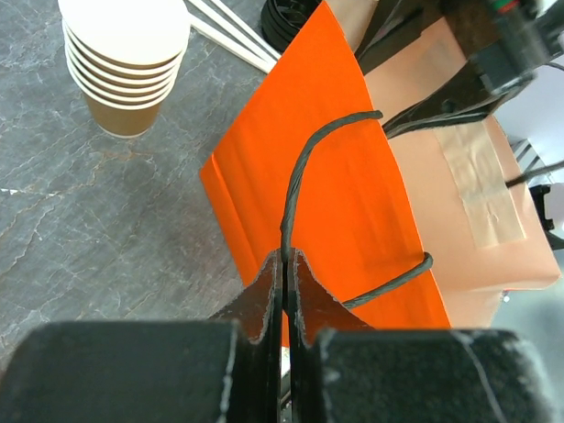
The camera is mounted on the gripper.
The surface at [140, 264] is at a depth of 37.1 cm.
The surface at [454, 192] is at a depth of 30.9 cm.
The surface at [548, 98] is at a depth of 65.0 cm.
